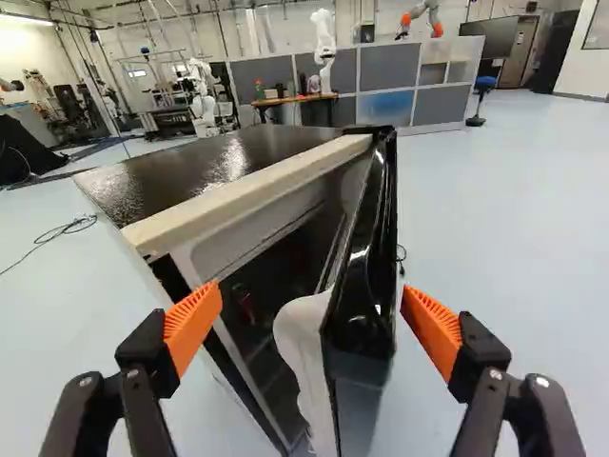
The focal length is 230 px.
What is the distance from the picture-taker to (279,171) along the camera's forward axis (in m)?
0.322

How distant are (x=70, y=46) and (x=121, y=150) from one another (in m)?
3.258

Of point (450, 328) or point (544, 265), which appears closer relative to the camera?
point (450, 328)

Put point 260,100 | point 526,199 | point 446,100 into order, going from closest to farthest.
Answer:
point 526,199
point 260,100
point 446,100

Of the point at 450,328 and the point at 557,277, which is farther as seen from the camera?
the point at 557,277

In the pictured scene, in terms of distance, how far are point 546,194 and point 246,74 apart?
3.449m

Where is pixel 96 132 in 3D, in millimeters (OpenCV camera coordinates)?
(-5606, -2729, 5725)

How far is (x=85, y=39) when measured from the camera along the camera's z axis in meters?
4.996

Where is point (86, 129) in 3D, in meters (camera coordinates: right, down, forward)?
(-5.707, -2.746, 5.532)

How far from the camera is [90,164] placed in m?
3.924

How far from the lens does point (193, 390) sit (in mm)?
835

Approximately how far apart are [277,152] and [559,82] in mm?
8827

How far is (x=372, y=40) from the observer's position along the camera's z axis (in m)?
3.042

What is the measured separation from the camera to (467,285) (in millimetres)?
1136

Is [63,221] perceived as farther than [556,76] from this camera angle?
No

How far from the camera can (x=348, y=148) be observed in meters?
0.412

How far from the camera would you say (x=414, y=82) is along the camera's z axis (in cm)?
325.3

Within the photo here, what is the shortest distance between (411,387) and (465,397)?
85.3 cm

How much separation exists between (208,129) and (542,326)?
3.169m

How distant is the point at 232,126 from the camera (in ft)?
9.380

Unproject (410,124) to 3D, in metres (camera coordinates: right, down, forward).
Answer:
(1.535, -1.805, 3.577)

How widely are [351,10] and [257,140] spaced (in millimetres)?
8205

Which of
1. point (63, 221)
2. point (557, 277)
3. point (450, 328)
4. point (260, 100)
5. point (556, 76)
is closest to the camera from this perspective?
point (450, 328)
